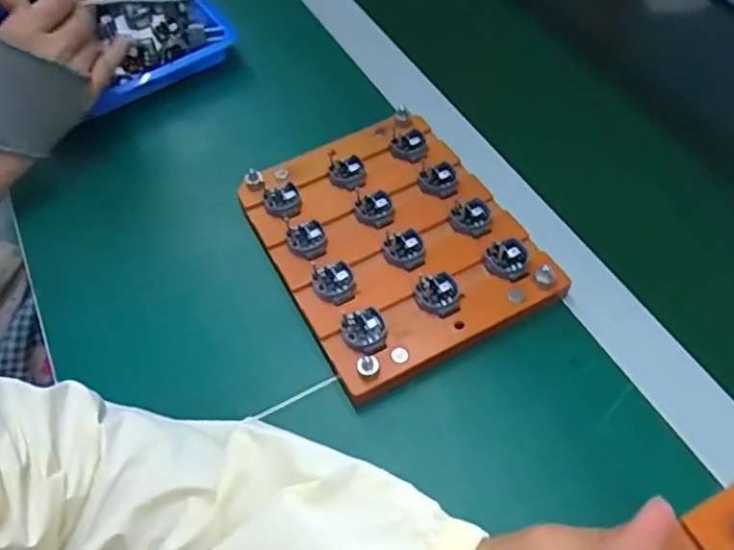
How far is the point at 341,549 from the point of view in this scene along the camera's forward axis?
0.857 ft

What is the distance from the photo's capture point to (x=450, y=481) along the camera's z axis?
14.16 inches

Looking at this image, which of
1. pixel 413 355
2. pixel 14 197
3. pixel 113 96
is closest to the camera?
pixel 413 355

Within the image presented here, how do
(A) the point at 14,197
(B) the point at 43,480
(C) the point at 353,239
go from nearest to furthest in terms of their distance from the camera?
(B) the point at 43,480, (C) the point at 353,239, (A) the point at 14,197

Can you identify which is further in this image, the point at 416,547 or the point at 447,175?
the point at 447,175

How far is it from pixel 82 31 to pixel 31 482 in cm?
32.2

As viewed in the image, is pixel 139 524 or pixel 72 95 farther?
pixel 72 95

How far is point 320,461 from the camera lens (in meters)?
0.291

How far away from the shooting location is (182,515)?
0.286 meters

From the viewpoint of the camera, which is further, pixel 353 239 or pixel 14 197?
pixel 14 197

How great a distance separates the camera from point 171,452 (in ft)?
0.972

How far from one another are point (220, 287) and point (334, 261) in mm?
103

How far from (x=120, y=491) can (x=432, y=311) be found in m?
0.193

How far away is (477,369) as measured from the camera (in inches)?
15.10

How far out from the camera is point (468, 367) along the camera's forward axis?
0.385m

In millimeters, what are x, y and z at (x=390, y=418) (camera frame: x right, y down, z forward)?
(14, 84, 376)

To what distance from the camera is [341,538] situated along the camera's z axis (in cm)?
26.4

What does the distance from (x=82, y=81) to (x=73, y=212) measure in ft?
0.318

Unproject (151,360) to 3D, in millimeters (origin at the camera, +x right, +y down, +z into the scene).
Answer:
(-165, 65, 494)

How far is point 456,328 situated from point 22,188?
33.4 cm

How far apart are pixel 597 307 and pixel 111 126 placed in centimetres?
106.5

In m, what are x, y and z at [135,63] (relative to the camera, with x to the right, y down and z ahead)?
(-0.193, -0.176, 0.535)

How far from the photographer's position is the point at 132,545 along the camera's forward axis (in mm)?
282
